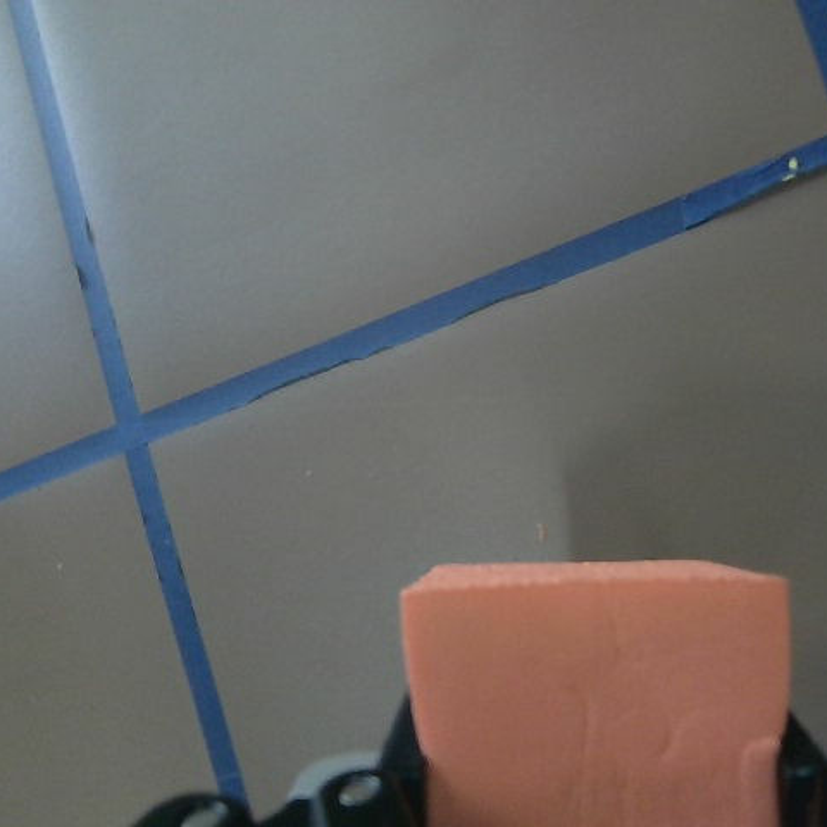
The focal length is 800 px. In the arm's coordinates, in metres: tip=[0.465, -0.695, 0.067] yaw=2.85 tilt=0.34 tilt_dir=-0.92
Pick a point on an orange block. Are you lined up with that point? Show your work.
Orange block: pixel (586, 693)
Spot straight below the gripper: (583, 704)
Offset right in the image ~ 0.008 m
Offset up in the image ~ 0.011 m
Image right, in the arm's axes = (cos(yaw), sin(yaw)) = (cos(2.85), sin(2.85)) = (-0.958, 0.287)
Image up, in the arm's axes = (-sin(yaw), cos(yaw)) = (-0.287, -0.958)
Move = offset right * image right + offset up * image up = 0.008 * (-0.958, 0.287) + 0.011 * (-0.287, -0.958) = (-0.011, -0.008) m
Goal = tip + move = (0.465, -0.695) + (-0.011, -0.008) = (0.454, -0.703) m
Distance to move = sqrt((-0.011)**2 + (-0.008)**2) = 0.014 m
Lined up (within 0.02 m)? 0.014 < 0.02, so yes
